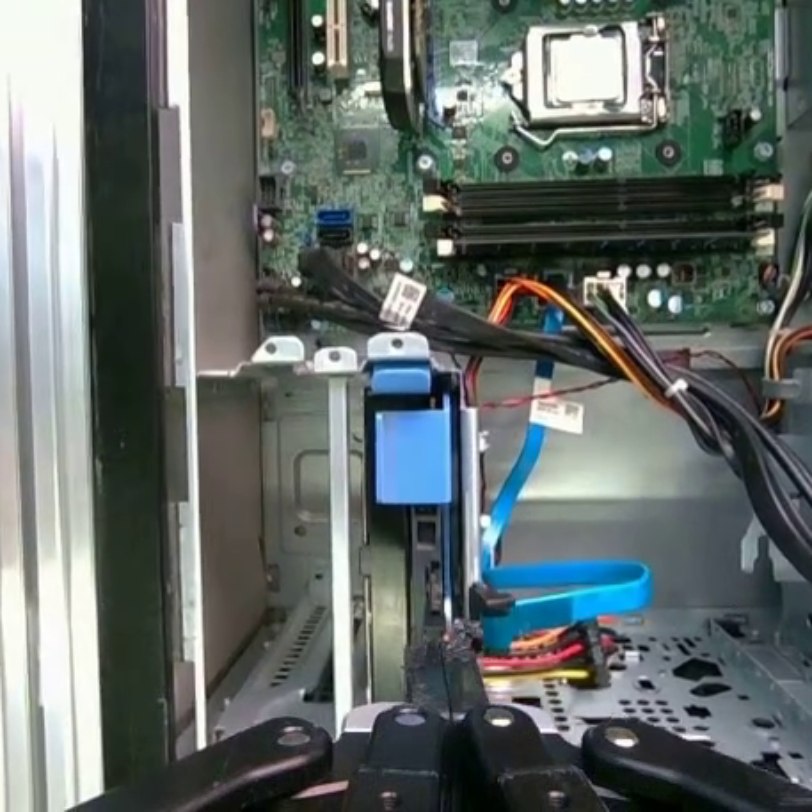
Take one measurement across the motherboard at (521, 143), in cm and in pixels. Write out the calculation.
Real span ≈ 24.2 cm
Edge pixels: (260, 143), (777, 143)
Span in the image = 777 - 260 = 517 px
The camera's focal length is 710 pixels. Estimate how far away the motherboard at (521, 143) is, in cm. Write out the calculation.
Depth = focal length · real span / span in the image = 710 · 24.2 / 517 = 33.2 cm
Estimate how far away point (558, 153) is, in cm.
33.0
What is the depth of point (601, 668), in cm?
20.4
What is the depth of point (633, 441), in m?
0.349
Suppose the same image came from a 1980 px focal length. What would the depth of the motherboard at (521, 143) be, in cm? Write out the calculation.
Depth = focal length · real span / span in the image = 1980 · 24.2 / 517 = 92.7 cm
